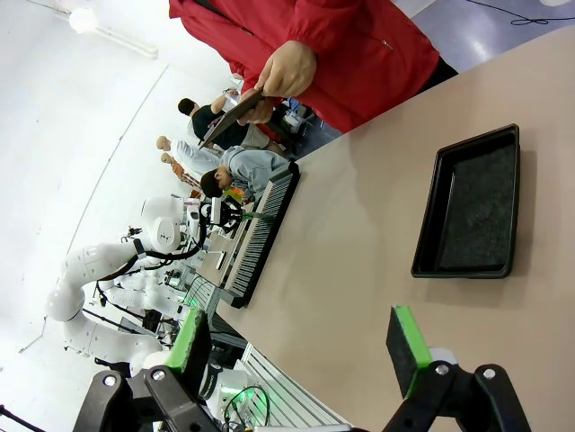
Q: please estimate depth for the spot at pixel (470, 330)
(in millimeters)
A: 296 millimeters
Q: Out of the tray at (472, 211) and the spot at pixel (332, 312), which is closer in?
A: The tray at (472, 211)
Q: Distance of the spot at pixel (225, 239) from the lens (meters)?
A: 2.337 meters
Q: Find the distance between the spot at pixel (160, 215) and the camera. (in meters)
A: 0.926 meters
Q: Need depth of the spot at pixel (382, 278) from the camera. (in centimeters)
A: 46.8 centimeters
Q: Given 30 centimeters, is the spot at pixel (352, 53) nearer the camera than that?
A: No
